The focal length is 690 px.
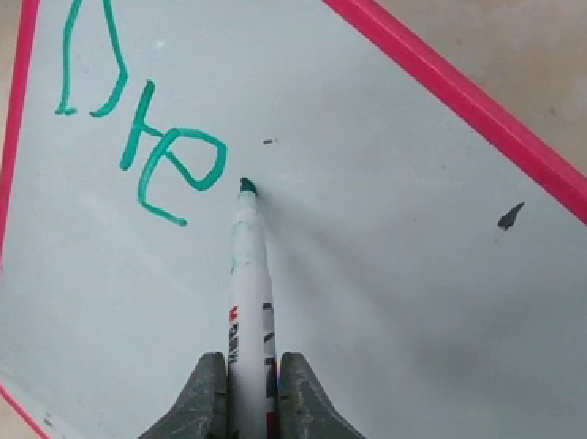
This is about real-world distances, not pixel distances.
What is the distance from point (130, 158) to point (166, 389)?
0.097 m

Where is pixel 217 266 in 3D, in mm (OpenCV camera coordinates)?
(-24, 15, 210)

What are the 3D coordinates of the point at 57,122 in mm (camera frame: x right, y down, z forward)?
(-76, -31, 221)

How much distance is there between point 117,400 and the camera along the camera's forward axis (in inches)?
11.22

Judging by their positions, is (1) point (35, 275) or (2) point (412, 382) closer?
(2) point (412, 382)

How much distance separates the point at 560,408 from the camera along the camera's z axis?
6.28 inches

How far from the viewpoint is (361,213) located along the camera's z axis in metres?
0.168

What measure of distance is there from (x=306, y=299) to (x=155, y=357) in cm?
8.5

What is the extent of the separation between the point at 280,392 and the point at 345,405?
0.098 m

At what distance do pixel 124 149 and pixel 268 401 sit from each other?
0.119m

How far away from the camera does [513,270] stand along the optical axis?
150 mm

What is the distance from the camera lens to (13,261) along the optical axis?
0.278 meters

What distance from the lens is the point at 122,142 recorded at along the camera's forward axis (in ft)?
0.682

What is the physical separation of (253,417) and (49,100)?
0.148 m

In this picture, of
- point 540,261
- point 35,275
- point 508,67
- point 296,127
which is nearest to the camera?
point 540,261

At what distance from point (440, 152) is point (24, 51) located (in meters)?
0.137

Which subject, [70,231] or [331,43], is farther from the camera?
[70,231]

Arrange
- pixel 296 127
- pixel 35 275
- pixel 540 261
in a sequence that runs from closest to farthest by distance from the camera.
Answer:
pixel 540 261 < pixel 296 127 < pixel 35 275

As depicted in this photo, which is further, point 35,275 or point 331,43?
point 35,275

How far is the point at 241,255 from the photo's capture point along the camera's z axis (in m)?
0.157

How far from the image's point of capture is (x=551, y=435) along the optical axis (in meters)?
0.165

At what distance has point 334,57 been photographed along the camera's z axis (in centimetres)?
15.1

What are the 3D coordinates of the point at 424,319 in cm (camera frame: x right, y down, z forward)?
(3.3, 2.5, 17.2)
